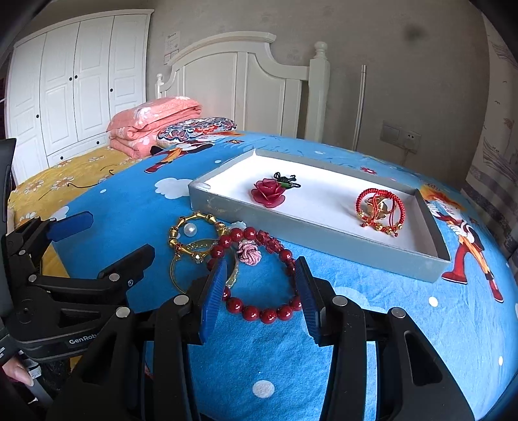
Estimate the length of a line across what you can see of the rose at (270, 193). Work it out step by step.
Actual size ≈ 4.0 cm
Opposite edges: (254, 184), (283, 201)
Size in the image = √((283 − 254)² + (201 − 184)²) = 34 px
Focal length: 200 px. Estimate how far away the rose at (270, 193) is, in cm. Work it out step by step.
Depth = focal length × actual size / size in the image = 200 × 4.0 / 34 = 23.5 cm
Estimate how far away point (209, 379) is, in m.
0.086
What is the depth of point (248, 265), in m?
0.166
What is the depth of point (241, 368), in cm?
9.4
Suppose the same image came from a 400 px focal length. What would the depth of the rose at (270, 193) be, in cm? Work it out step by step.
Depth = focal length × actual size / size in the image = 400 × 4.0 / 34 = 47.1 cm
